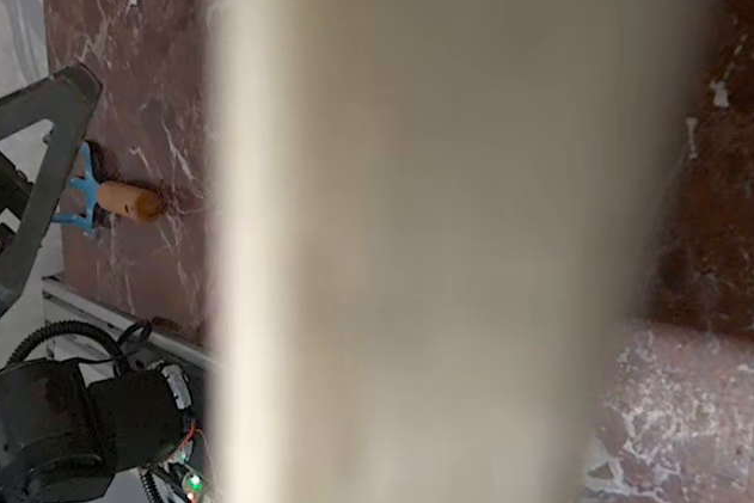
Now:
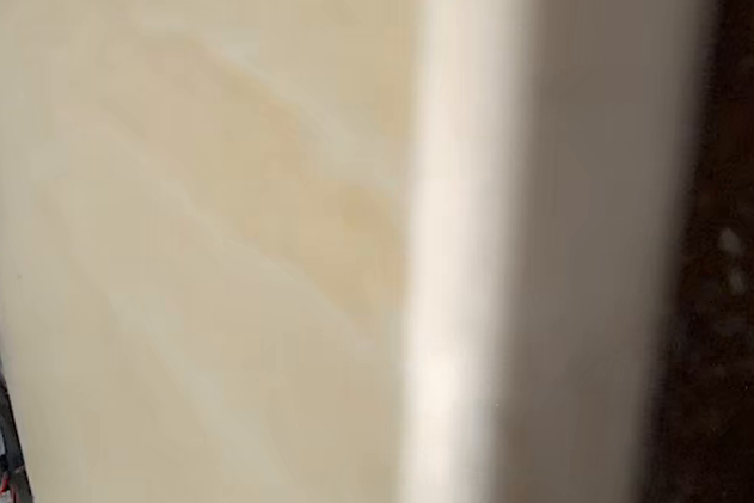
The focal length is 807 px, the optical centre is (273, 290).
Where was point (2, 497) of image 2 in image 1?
[185, 449]
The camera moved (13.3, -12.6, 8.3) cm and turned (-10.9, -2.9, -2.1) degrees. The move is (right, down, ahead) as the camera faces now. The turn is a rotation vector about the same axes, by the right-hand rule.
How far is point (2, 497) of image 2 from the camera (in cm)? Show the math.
Match in image 1: (185, 449)
Lens distortion: small, but non-square pixels can throw off triangulation
Depth by eye ≈ 51.4 cm
